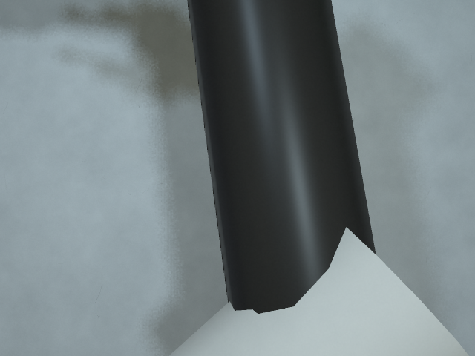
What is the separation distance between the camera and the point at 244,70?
0.575 ft

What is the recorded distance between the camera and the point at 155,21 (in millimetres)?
535

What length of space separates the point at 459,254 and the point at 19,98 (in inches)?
21.23

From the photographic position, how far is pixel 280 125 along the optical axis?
17.0 centimetres

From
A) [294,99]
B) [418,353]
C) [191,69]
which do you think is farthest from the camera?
[191,69]

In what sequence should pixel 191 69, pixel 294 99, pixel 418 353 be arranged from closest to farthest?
pixel 418 353 → pixel 294 99 → pixel 191 69

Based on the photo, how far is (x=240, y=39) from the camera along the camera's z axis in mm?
177

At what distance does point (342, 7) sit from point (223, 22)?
399 mm

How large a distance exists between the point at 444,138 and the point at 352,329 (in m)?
0.45

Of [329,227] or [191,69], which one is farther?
[191,69]

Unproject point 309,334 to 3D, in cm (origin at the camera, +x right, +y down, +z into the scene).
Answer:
(2.4, 5.2, 15.5)

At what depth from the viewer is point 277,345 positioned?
157mm

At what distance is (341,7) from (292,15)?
395 mm

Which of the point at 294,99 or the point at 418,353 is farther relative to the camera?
the point at 294,99

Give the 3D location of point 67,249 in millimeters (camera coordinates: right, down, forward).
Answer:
(-197, 83, 541)

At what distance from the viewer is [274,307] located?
0.543 feet

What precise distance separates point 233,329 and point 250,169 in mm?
59

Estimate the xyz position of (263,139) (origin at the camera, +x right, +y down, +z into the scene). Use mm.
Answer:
(9, -14, 171)

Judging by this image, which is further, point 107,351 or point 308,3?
point 107,351

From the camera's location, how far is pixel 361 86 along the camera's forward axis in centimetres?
53.7

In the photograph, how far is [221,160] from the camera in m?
0.18

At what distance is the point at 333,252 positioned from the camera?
16.5cm

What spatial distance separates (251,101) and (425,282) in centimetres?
45.2
